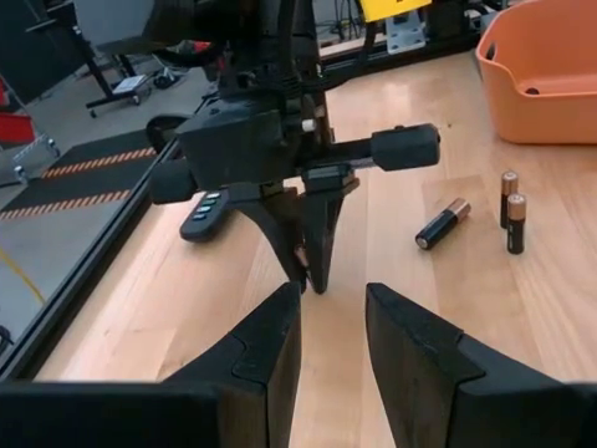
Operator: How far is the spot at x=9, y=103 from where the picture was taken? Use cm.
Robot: 319.3 centimeters
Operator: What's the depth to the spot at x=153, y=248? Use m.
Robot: 0.395 meters
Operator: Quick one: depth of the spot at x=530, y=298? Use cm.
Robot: 23.1 centimeters
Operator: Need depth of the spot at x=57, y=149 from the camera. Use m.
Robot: 3.489 meters
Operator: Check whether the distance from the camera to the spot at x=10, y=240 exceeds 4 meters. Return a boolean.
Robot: false
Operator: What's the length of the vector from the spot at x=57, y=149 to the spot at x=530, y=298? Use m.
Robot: 3.998 meters
